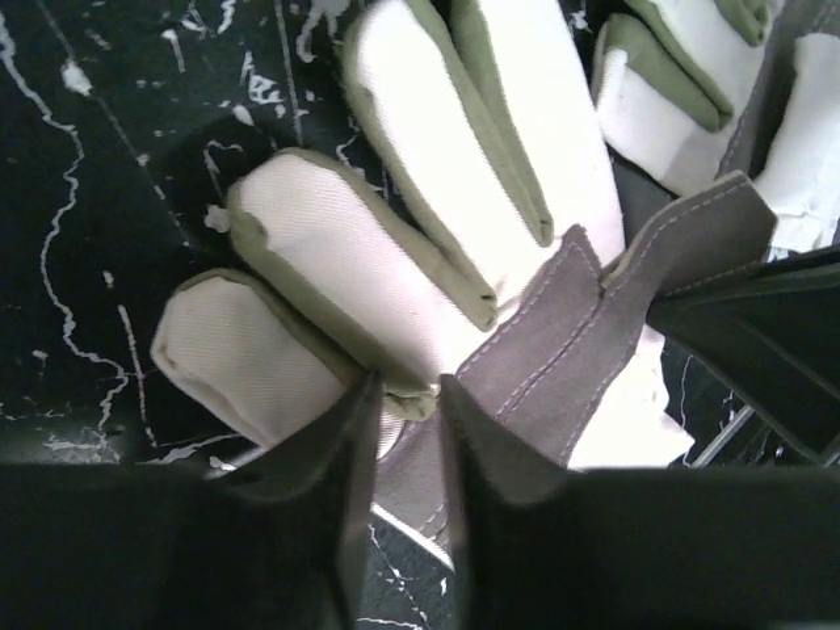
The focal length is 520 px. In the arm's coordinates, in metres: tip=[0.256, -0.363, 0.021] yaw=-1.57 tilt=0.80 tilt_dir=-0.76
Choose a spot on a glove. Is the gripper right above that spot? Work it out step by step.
Glove: pixel (465, 114)
Where the gripper would land: (407, 384)
Gap right in the picture ~ 0.013 m
Gap up in the picture ~ 0.072 m
Picture right, in the arm's axes = (cos(yaw), sin(yaw)) = (cos(-1.57), sin(-1.57)) = (0.001, -1.000)
Picture up, in the arm's axes = (-sin(yaw), cos(yaw)) = (1.000, 0.001)
Move = gap right * picture right + gap up * picture up = 0.013 * (0.001, -1.000) + 0.072 * (1.000, 0.001) = (0.072, -0.013) m
Target = tip + move = (0.256, -0.363) + (0.072, -0.013) = (0.328, -0.376) m
Distance to move = sqrt(0.072**2 + (-0.013)**2) = 0.073 m
Lined up (within 0.02 m)? 0.073 >= 0.02, so no
